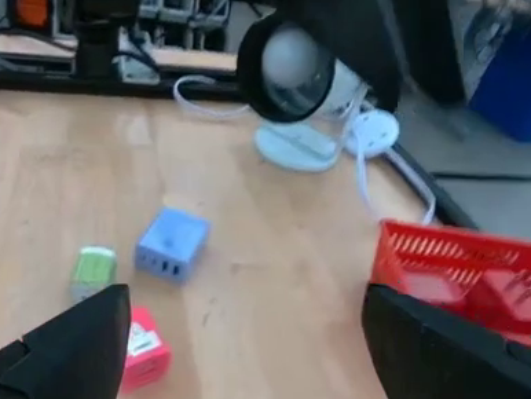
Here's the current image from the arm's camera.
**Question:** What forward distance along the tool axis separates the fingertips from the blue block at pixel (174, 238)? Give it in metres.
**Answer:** The blue block at pixel (174, 238) is 0.231 m ahead.

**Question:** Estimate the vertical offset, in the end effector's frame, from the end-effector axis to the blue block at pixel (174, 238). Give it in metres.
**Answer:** For the arm to point straight at the blue block at pixel (174, 238), its up/down shift in the gripper frame is 0.080 m down.

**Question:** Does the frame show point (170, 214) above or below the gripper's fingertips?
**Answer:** In the frame, point (170, 214) is above the gripper's fingertips.

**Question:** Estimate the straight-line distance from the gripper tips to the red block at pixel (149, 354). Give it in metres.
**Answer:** 0.174 m in a straight line.

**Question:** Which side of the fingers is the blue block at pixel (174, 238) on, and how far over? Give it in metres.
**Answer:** Around 0.034 m left.

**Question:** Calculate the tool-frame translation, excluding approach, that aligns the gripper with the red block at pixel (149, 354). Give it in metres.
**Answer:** The sideways and vertical offset from the gripper's axis to the red block at pixel (149, 354) is 0.043 m left and 0.112 m down.

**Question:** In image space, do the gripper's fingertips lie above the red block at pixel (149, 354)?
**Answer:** Yes.

